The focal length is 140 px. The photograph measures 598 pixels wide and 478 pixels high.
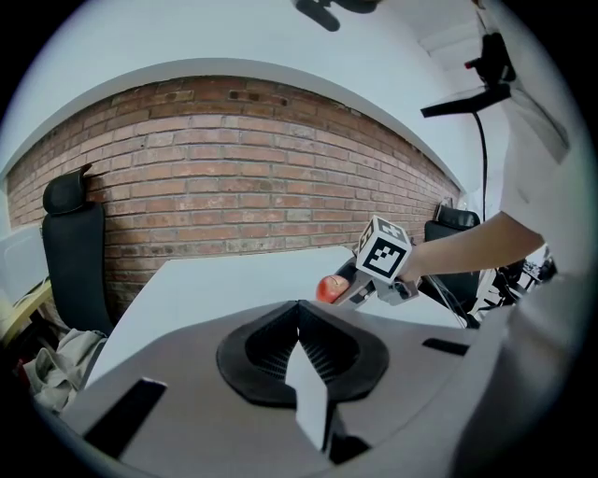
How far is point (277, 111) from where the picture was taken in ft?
1.429

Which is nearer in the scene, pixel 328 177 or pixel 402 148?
pixel 328 177

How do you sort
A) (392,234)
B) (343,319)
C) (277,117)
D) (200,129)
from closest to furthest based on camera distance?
(343,319) → (392,234) → (200,129) → (277,117)

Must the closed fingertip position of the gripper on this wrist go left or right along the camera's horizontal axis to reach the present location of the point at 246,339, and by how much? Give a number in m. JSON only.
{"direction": "left", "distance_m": 0.034}

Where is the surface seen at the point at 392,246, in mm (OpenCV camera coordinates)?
(136, 14, 179)

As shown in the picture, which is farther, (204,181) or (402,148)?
(402,148)

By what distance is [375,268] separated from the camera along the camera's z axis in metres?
0.193

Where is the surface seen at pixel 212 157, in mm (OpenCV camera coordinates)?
(-298, -281, 415)

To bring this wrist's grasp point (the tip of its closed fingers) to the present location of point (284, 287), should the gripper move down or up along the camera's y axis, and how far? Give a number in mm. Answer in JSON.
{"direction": "down", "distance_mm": 92}

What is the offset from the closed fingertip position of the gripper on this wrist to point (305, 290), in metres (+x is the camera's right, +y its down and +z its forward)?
(0.014, 0.100, 0.275)

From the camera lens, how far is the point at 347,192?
655mm

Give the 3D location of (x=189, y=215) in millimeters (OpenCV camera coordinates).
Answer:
(-395, -80, 440)

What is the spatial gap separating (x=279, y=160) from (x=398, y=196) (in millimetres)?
818

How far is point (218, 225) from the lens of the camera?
49.1cm

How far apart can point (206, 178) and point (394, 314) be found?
71.3 cm

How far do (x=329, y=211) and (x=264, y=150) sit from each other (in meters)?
0.381

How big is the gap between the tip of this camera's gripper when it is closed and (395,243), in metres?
0.154

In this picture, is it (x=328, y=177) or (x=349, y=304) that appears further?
(x=328, y=177)

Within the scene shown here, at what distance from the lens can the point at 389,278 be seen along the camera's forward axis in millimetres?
188

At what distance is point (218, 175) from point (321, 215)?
457mm

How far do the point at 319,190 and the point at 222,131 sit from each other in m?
0.447

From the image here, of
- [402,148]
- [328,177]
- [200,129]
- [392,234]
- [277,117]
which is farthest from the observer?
[402,148]

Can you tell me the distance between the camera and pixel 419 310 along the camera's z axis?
0.292 metres

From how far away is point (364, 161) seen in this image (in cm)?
64.4

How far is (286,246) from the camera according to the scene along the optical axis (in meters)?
0.619

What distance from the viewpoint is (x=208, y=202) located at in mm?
455

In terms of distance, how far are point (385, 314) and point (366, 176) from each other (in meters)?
0.655
